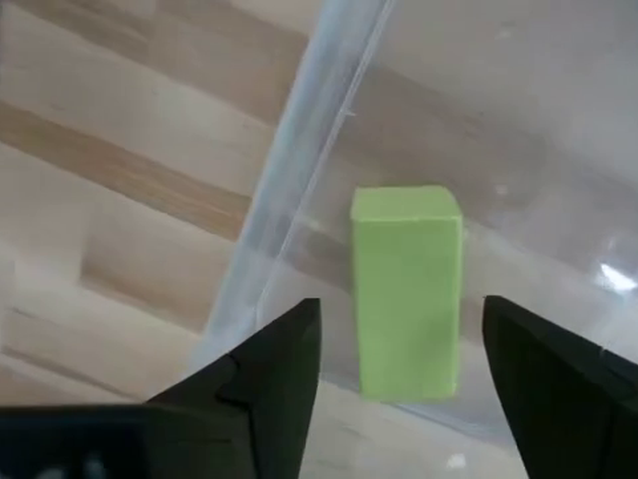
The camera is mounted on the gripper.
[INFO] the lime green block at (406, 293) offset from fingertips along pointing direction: 0.6 inches
